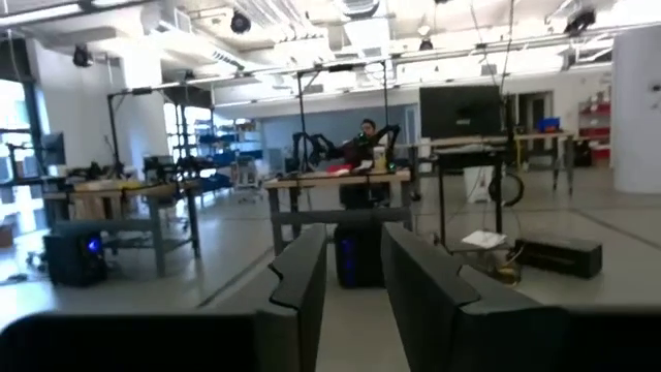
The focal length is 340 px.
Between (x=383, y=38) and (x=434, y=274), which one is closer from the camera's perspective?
(x=434, y=274)

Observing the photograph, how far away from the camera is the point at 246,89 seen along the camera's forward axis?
18.729 feet

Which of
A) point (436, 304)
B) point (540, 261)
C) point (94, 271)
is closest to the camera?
point (436, 304)

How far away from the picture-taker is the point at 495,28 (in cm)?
556.7

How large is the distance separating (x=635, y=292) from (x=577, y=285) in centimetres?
30.0

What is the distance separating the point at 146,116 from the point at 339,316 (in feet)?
15.73

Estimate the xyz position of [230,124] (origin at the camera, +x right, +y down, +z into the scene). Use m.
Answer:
(-1.674, -1.029, 5.648)

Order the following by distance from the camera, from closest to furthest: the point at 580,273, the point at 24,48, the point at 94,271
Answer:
the point at 580,273, the point at 94,271, the point at 24,48

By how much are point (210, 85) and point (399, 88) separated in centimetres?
317.9

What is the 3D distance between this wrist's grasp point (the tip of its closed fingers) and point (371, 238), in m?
2.44

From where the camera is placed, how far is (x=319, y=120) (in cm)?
537.0

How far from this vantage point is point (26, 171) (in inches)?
170.65

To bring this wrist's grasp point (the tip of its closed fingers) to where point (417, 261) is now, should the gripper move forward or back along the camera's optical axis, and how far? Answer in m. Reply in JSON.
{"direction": "back", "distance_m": 0.032}

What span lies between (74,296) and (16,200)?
8.333 ft

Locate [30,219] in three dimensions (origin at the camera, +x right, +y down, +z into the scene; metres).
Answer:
(-3.892, 0.440, 4.311)

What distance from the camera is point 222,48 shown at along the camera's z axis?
17.408 ft

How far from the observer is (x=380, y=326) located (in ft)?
6.83

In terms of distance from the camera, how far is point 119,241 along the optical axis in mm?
3402

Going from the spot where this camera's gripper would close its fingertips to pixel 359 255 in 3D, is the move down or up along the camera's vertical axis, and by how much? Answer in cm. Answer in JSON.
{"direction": "down", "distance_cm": 50.6}

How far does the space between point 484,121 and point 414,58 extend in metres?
3.09

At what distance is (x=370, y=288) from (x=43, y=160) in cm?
464.7

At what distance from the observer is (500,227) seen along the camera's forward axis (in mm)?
3154

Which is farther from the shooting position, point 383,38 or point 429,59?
point 429,59

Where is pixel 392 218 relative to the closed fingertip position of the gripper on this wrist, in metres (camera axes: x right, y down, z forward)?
(0.457, 0.226, 2.402)

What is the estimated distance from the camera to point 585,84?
6.06 metres

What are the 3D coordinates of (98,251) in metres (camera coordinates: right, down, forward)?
(-2.178, 0.620, 3.127)

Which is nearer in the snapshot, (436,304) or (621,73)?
(436,304)
